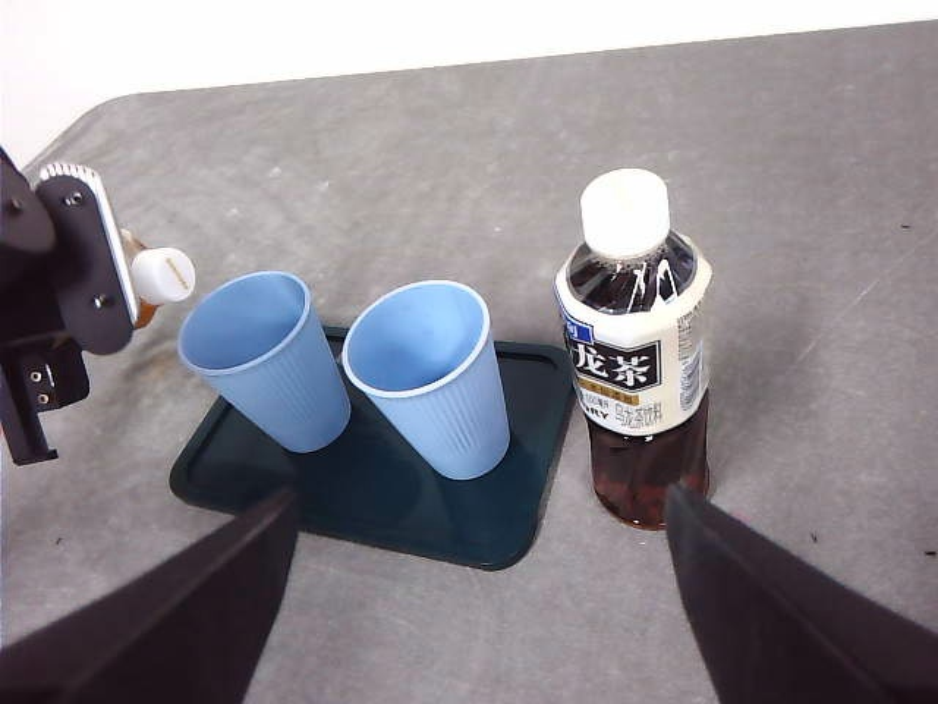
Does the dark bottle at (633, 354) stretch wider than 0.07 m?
No.
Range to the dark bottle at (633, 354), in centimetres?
Approx. 25.3 cm.
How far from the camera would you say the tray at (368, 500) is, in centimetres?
Approx. 41.3 cm.
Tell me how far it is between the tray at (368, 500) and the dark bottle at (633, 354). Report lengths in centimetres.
Approx. 22.6 cm.
